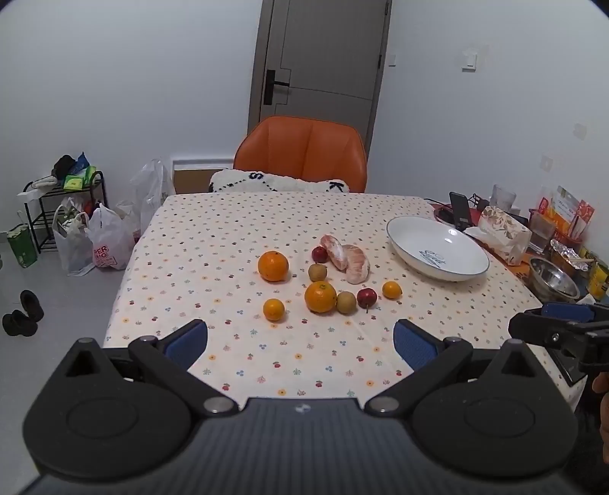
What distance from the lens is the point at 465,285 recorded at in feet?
1.41

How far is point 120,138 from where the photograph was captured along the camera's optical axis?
56.79 inches

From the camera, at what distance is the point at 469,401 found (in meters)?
0.05

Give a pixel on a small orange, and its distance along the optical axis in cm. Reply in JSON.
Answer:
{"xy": [273, 308], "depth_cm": 31.5}

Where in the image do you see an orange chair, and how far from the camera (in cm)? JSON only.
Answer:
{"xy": [301, 152], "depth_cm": 100.0}

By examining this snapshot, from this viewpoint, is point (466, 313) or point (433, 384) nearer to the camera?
point (433, 384)

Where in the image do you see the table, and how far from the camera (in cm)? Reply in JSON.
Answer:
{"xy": [183, 267], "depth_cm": 38.6}

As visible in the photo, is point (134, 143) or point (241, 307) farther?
point (134, 143)

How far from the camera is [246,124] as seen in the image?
166.9cm

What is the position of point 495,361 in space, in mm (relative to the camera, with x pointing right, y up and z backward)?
(61, -33, -69)

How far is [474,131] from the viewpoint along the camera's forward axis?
103.6 centimetres

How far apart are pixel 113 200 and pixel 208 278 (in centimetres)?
178.2

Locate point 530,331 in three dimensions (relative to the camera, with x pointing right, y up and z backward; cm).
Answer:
(14.6, -4.9, -13.2)

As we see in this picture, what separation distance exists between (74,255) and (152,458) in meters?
1.80

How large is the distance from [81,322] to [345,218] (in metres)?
1.36

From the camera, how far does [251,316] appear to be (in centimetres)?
32.3

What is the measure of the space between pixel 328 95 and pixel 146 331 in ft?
6.06

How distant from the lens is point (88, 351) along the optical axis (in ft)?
0.23

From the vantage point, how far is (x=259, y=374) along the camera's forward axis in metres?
0.26

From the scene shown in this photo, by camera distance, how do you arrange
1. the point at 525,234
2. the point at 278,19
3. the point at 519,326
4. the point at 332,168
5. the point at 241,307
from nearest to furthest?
the point at 519,326
the point at 241,307
the point at 525,234
the point at 332,168
the point at 278,19
